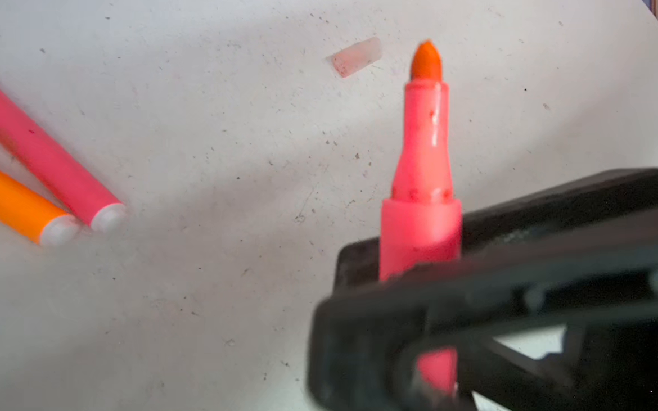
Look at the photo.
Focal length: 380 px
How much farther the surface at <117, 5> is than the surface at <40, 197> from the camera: 55 mm.
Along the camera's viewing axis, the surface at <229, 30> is 256 mm out.
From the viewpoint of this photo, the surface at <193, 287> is 198 mm away.
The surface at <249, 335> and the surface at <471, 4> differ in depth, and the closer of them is the surface at <249, 335>.
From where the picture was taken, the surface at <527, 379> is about 82 mm away.
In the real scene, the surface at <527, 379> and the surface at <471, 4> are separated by 341 mm, point to point.
